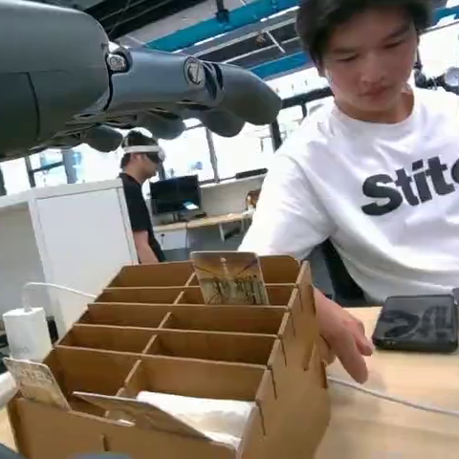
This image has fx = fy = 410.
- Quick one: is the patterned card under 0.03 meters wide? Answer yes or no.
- no
